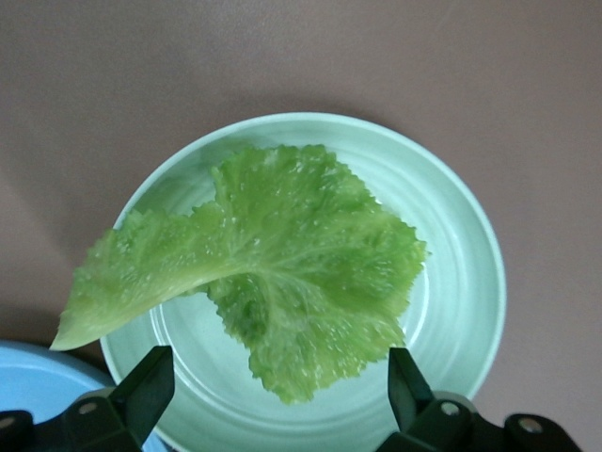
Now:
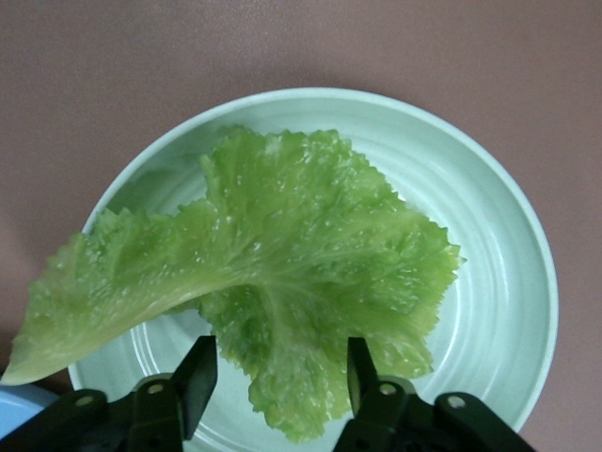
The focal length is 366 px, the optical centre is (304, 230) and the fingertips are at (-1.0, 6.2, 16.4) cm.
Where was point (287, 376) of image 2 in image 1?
[280, 348]
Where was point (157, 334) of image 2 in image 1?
[171, 313]
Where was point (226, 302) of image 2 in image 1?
[230, 287]
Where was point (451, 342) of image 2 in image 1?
[420, 322]
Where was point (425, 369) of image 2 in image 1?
[398, 344]
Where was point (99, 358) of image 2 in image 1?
[124, 332]
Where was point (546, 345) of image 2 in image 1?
[495, 325]
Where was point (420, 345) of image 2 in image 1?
[394, 324]
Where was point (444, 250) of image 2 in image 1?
[413, 245]
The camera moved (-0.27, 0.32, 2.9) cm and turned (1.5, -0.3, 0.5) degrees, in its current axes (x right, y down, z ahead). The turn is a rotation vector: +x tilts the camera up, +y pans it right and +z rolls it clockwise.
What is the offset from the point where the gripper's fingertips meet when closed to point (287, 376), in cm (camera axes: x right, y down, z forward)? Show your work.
In image 1: (280, 348)
Lens distortion: small
With the camera's turn undone = (280, 348) rotated by (-1.5, 0.3, -0.5) degrees = (283, 359)
Shift in y = 359 - 376 = -17 px
Pixels from centre = 359 - 230 = 129 px
Depth = (focal length · move down - pixels from centre · move ahead) / shift = (366 · 0.32 - 129 · 2.9) / (-17) = (117.12 - 374.1) / (-17) = -256.98 / (-17) = 15.1 cm
Right of the camera = (x - centre x) · depth / focal length = (287 - 304) · 15.1 / 366 = -0.7 cm
Down from the camera = (y - centre y) · depth / focal length = (376 - 230) · 15.1 / 366 = 6.0 cm
Offset = (right, down, depth) - fingertips = (-0.7, 6.0, 15.1) - (-1.0, 6.2, 16.4) = (0.3, -0.2, -1.3) cm
If I closed now, would that point be between the fingertips? yes
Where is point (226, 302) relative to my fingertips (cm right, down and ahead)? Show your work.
In image 1: (230, 287)
Lens distortion: small
With the camera's turn undone = (230, 287) rotated by (-1.5, 0.3, -0.5) degrees = (232, 297)
Shift in x = 232 - 226 = 6 px, too small to triangulate
Estimated depth ≈ 14.8 cm
Right of the camera = (x - centre x) · depth / focal length = (226 - 304) · 14.8 / 366 = -3.2 cm
Down from the camera = (y - centre y) · depth / focal length = (302 - 230) · 14.8 / 366 = 2.9 cm
Offset = (right, down, depth) - fingertips = (-3.2, 2.9, 14.8) - (-1.0, 6.2, 16.4) = (-2.2, -3.3, -1.6) cm
If I closed now, would that point be between the fingertips? no
